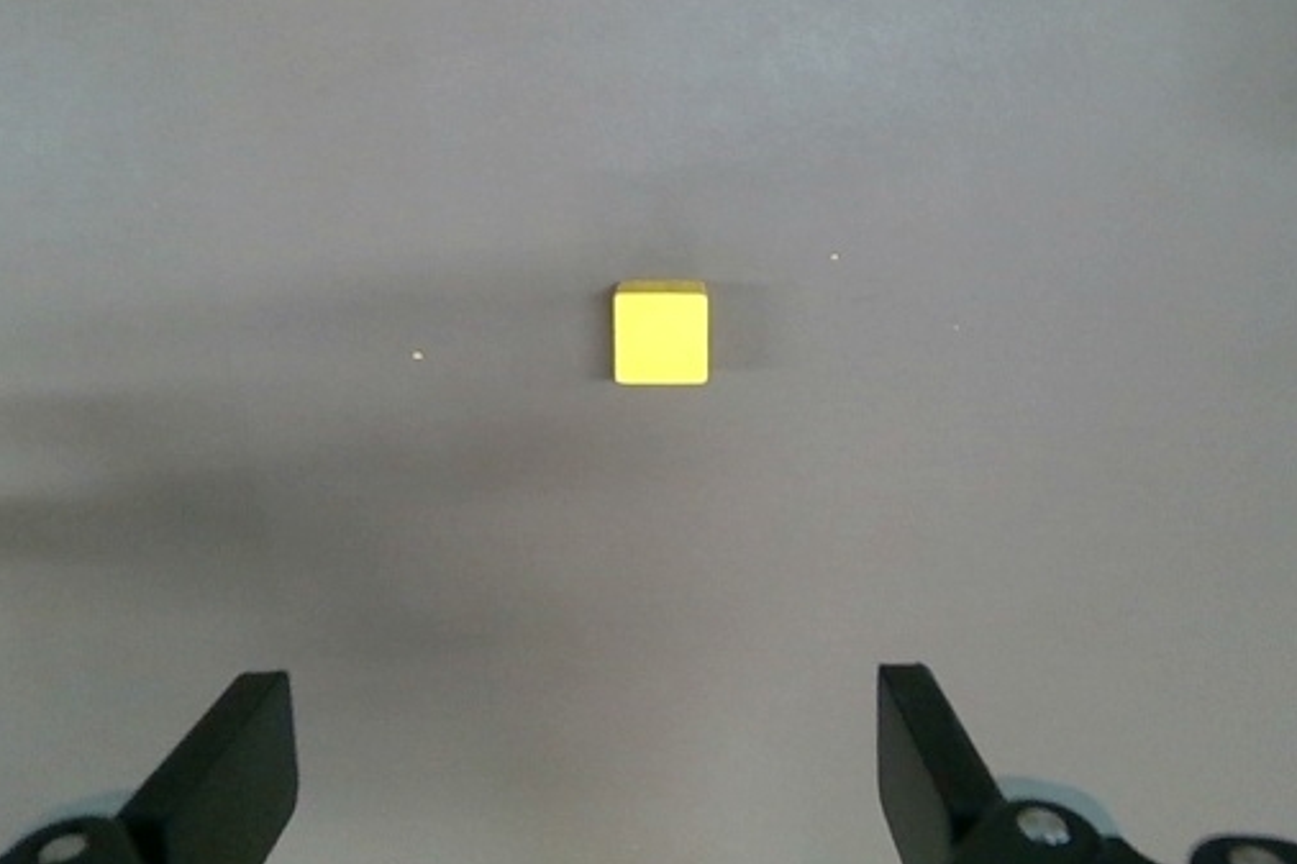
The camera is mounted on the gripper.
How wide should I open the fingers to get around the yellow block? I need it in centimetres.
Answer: 4.9 centimetres
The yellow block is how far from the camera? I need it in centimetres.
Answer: 52.5 centimetres
